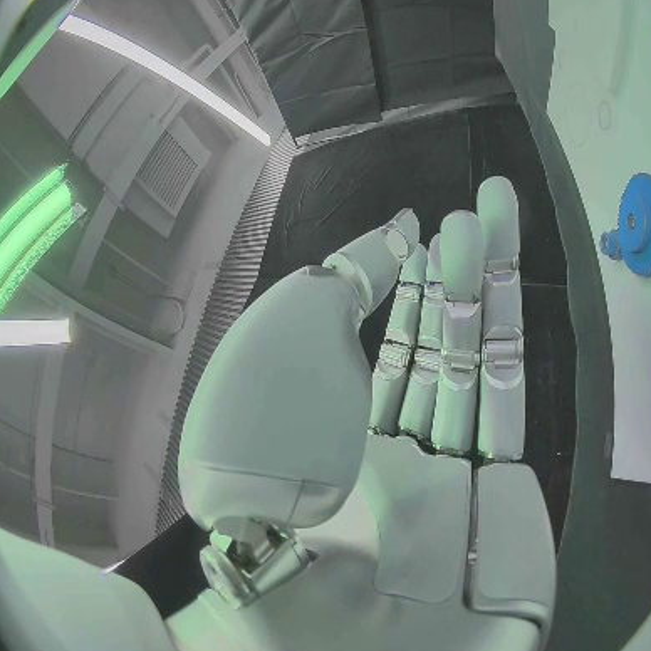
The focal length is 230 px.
Quick one: depth of pixel column 276, row 274?
A: 79.9 inches B: 44.8 inches C: 142.5 inches D: 25.1 inches

B

So how much further back is pixel column 202, row 237 than pixel column 536, row 398, then?
A: 22.8 inches B: 15.5 inches C: 33.4 inches D: 49.0 inches

D

Does the camera see pixel column 291, row 106 from a shorter distance than pixel column 428, row 109?
A: Yes B: No

B

What's the as-the-crow-flies distance from pixel column 202, row 237 to pixel column 428, row 109?
A: 105.2 inches B: 71.9 inches

B

Give me the depth of pixel column 334, row 239.
A: 74.5 inches B: 20.4 inches C: 38.9 inches

C

For the log: distance between pixel column 291, row 106 and pixel column 536, row 398?
A: 119.5 inches B: 60.5 inches

B

Work out how far pixel column 264, row 227 is from the camera's viewpoint.
A: 34.9 inches B: 53.6 inches C: 14.8 inches D: 22.7 inches

B

